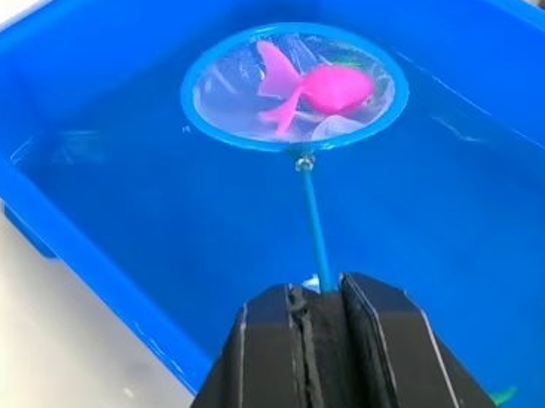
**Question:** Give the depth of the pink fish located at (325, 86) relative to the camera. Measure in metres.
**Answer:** 0.202

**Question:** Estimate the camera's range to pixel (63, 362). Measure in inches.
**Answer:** 8.8

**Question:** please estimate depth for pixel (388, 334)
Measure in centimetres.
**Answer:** 6.7

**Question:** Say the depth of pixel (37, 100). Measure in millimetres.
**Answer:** 249

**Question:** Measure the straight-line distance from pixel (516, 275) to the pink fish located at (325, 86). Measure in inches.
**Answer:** 4.0

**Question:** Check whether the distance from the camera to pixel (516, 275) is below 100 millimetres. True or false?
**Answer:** False

